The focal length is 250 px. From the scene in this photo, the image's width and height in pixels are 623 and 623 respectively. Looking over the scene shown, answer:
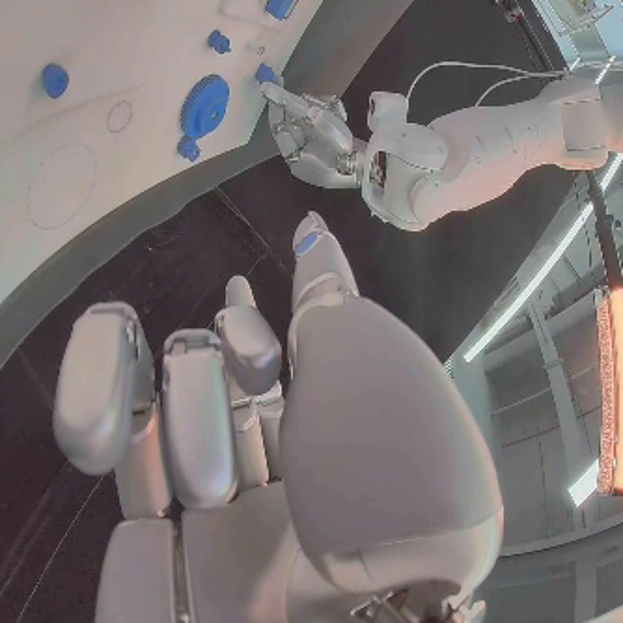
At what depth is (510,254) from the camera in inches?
39.56

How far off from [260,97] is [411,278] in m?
0.972

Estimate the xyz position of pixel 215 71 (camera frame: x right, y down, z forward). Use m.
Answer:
(-0.097, -0.198, 0.205)

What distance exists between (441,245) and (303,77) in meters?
0.897

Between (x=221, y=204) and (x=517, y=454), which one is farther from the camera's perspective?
(x=517, y=454)

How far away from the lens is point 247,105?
306 millimetres

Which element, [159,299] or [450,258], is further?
[450,258]

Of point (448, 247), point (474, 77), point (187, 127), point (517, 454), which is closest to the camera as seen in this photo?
point (187, 127)

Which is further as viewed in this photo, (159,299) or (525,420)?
(525,420)

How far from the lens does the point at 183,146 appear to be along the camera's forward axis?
23.7 centimetres

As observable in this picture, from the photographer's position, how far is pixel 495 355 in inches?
94.61

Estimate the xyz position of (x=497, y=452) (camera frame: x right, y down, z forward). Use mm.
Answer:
(2120, 1253, 2218)

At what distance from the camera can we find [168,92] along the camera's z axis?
0.172 m

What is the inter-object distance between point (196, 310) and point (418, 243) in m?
0.936

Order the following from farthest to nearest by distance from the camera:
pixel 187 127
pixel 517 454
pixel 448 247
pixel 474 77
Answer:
pixel 517 454
pixel 448 247
pixel 474 77
pixel 187 127

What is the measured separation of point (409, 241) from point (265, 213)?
62.5 cm

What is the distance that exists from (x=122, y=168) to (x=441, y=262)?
3.864ft

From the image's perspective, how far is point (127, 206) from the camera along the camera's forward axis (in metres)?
0.228

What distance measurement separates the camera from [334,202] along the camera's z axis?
102.1 centimetres

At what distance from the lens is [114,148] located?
0.519 ft

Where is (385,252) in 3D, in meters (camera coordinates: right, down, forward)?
(0.328, -0.212, 1.087)

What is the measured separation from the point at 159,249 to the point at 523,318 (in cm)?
336.5

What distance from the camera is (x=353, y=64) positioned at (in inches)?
20.16
